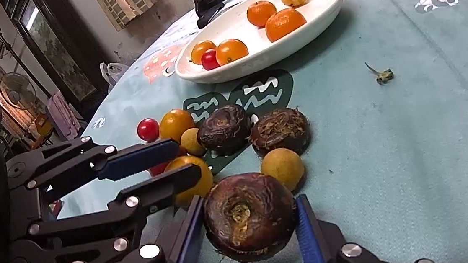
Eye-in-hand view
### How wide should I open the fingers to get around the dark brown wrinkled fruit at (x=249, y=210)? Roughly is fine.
4 cm

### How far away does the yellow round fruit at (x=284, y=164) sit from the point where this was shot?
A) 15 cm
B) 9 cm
A

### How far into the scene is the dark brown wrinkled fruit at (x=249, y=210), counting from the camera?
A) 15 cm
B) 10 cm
B

